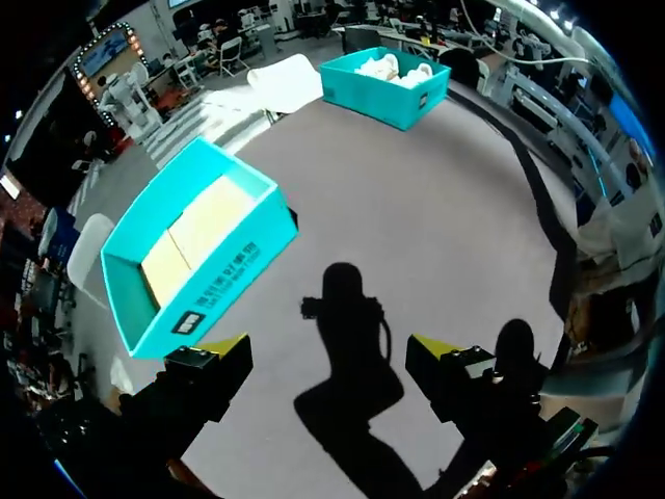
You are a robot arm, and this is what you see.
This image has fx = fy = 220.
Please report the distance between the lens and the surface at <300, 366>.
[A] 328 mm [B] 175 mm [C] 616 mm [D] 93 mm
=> A
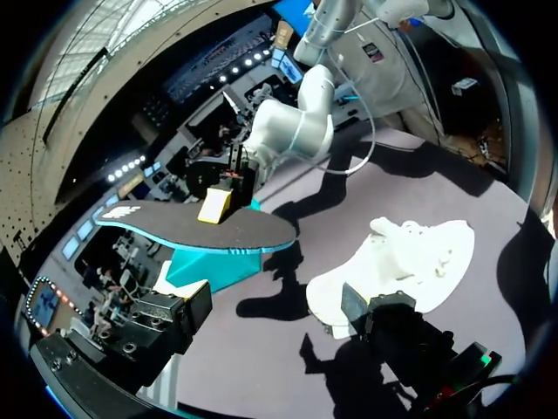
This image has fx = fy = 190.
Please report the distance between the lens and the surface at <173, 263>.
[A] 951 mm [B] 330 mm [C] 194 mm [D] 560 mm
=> D
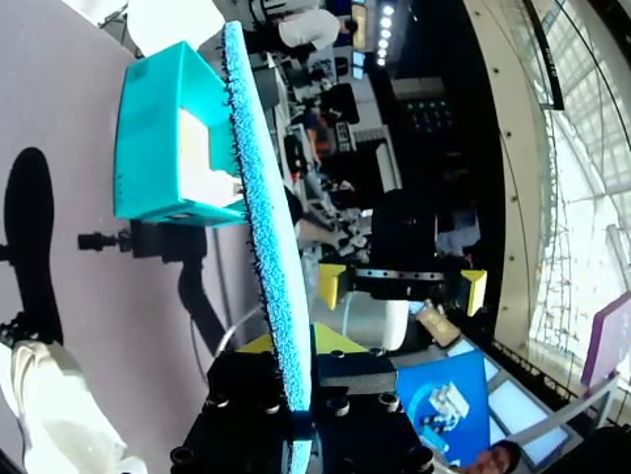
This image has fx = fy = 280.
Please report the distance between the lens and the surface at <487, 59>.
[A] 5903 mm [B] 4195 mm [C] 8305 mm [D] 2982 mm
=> B
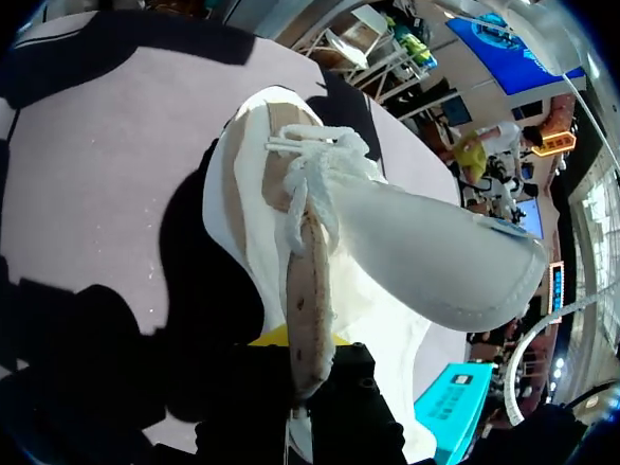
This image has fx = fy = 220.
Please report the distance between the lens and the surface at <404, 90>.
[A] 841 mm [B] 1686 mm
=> B
